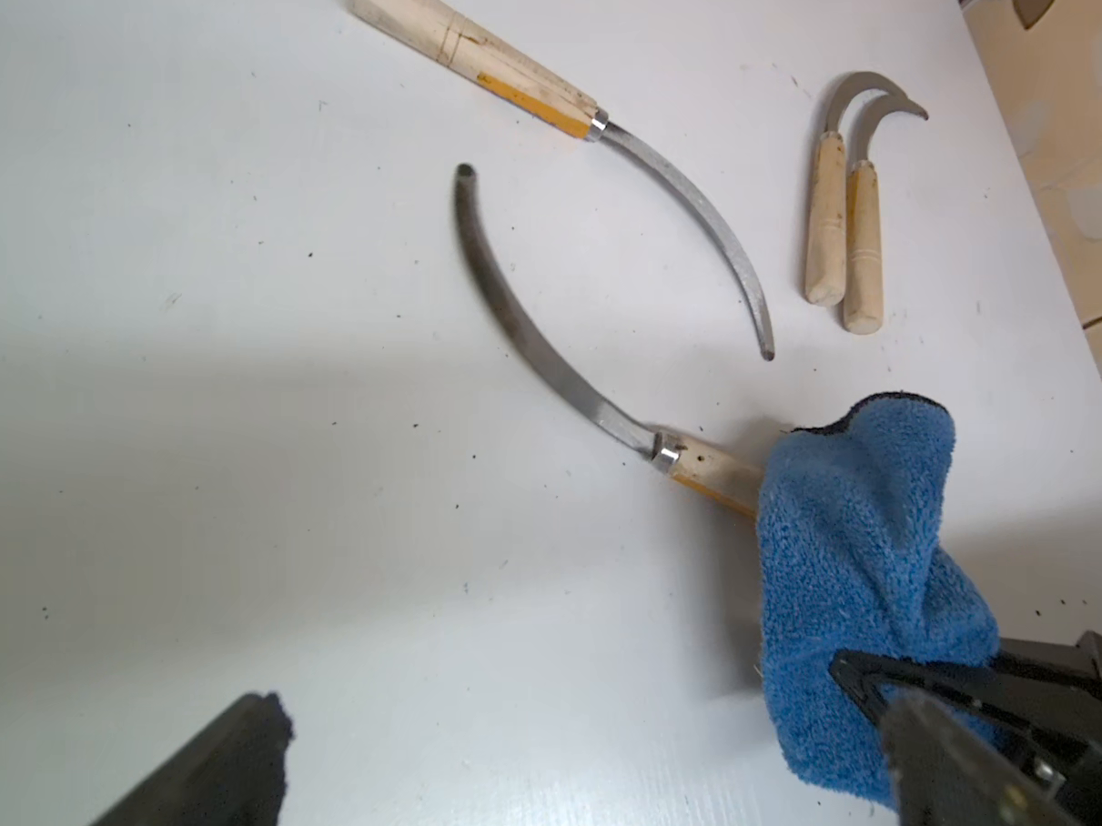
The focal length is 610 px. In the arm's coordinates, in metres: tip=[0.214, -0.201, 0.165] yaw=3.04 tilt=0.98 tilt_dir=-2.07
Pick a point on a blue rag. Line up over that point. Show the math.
Blue rag: at (865, 586)
Spot straight below the gripper: (376, 686)
Offset right in the image ≈ 0.160 m
Offset up in the image ≈ 0.032 m
Image right, in the arm's axes = (cos(yaw), sin(yaw)) = (cos(3.04), sin(3.04)) = (-0.995, 0.101)
Image up, in the arm's axes = (-sin(yaw), cos(yaw)) = (-0.101, -0.995)
Move = offset right × image right + offset up × image up = 0.160 × (-0.995, 0.101) + 0.032 × (-0.101, -0.995) = (-0.162, -0.016) m
Goal = tip + move = (0.214, -0.201) + (-0.162, -0.016) = (0.052, -0.217) m
Distance to move = √((-0.162)² + (-0.016)²) = 0.163 m
Lined up before moving (within 0.02 m)? 0.163 ≥ 0.02, so no
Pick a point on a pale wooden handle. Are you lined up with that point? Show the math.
Pale wooden handle: at (392, 3)
Spot straight below the gripper: (376, 686)
Offset right in the image ≈ -0.033 m (as if seen from straight overhead; perspective puts the point's pixel right of the landing spot)
Offset up in the image ≈ 0.276 m
Image right, in the arm's axes = (cos(yaw), sin(yaw)) = (cos(3.04), sin(3.04)) = (-0.995, 0.101)
Image up, in the arm's axes = (-sin(yaw), cos(yaw)) = (-0.101, -0.995)
Move = offset right × image right + offset up × image up = -0.033 × (-0.995, 0.101) + 0.276 × (-0.101, -0.995) = (0.005, -0.278) m
Goal = tip + move = (0.214, -0.201) + (0.005, -0.278) = (0.219, -0.479) m
Distance to move = √(0.005² + (-0.278)²) = 0.278 m
Lined up (within 0.02 m)? 0.278 ≥ 0.02, so no
